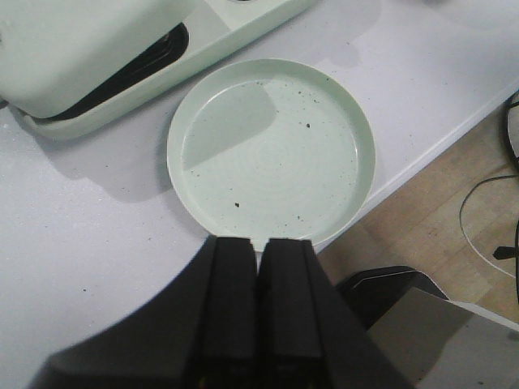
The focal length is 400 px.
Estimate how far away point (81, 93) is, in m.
0.289
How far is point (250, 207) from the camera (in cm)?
34.7
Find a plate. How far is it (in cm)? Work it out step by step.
Position in the image: (271, 146)
Edges: (168, 164), (373, 143)
Apparent size = √((373 − 168)² + (164 − 143)²) = 206 px
True size ≈ 18.3 cm
Distance from the camera = focal length × true size ÷ apparent size = 400 × 18.3 ÷ 206 = 35.5 cm
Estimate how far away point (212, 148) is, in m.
0.362
